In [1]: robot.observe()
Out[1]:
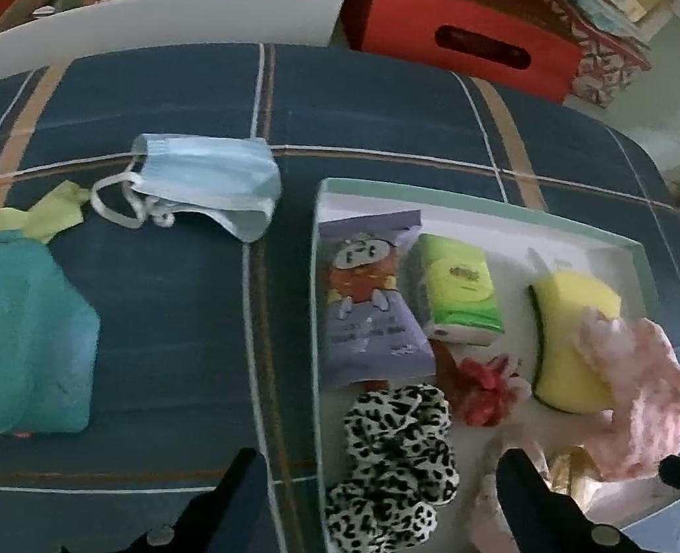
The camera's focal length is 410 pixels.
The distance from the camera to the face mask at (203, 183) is 9.0 inches.
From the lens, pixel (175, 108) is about 11.3 inches away.
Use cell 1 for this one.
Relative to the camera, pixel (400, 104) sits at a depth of 13.5 inches.
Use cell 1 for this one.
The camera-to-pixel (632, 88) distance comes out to 31.6 inches.
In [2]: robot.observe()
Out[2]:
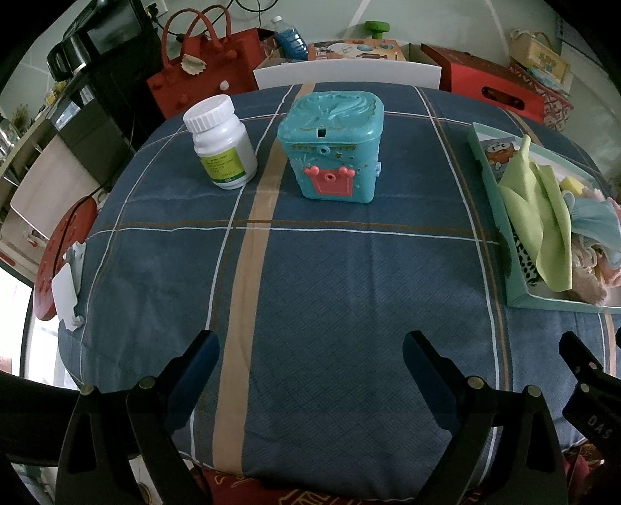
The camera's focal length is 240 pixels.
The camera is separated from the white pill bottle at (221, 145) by 7.9 inches.
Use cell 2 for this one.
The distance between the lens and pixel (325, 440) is 5.2 inches.
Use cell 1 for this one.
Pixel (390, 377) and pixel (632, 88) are 44.0 inches apart.
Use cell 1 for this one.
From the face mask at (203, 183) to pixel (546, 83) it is 20.9 inches.
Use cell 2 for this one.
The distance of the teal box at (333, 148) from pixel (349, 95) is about 2.5 inches.
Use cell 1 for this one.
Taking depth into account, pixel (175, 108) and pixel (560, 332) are 12.9 inches apart.
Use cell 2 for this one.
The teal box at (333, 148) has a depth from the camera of 6.2 inches.
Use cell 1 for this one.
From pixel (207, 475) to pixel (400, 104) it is 12.8 inches.
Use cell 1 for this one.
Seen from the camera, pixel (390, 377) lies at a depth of 7.9 inches.
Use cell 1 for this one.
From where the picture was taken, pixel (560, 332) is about 9.5 inches away.
